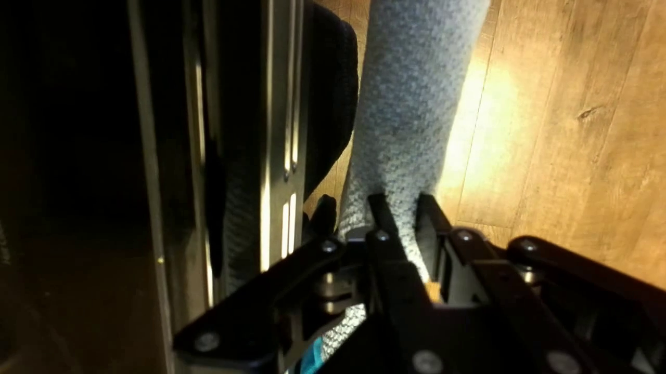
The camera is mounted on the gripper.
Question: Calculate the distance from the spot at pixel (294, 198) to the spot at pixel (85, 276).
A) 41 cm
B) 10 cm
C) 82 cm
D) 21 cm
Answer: B) 10 cm

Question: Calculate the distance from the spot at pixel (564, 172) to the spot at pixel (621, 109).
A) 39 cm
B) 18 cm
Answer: B) 18 cm

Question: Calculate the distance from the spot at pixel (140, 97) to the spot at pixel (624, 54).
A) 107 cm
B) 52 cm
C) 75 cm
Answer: A) 107 cm

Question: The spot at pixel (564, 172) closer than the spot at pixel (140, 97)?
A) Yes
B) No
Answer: B) No

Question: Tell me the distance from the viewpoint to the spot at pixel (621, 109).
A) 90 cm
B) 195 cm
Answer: A) 90 cm

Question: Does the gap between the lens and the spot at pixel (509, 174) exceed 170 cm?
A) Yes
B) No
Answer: B) No

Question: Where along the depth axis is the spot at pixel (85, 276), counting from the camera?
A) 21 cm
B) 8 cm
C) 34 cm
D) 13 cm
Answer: D) 13 cm

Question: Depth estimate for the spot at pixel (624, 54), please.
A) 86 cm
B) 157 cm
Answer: A) 86 cm

